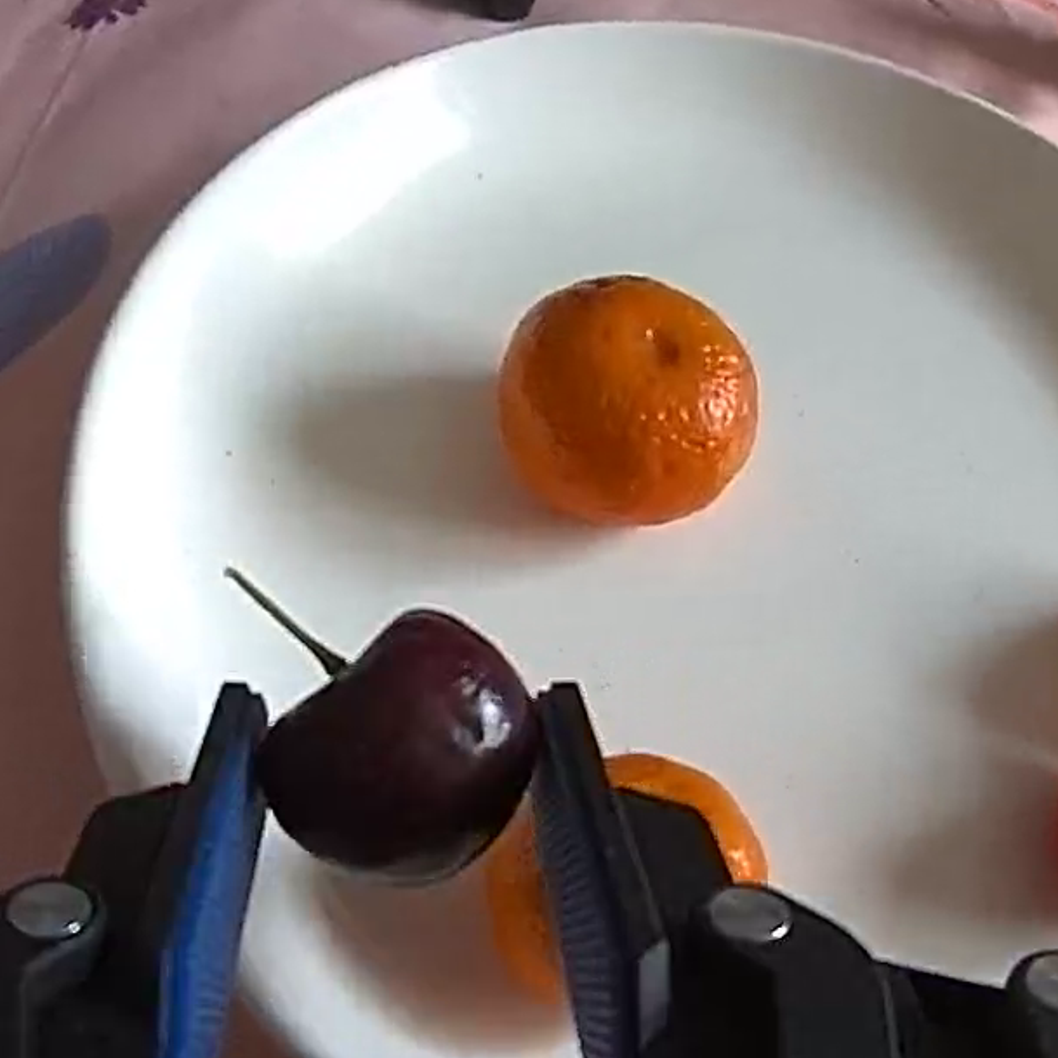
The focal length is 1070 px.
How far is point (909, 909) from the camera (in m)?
0.15
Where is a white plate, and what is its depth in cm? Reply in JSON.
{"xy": [1015, 398], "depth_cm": 21.1}
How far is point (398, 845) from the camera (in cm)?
10.8
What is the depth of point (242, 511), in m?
0.18
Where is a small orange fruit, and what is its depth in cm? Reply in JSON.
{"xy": [629, 398], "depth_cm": 16.8}
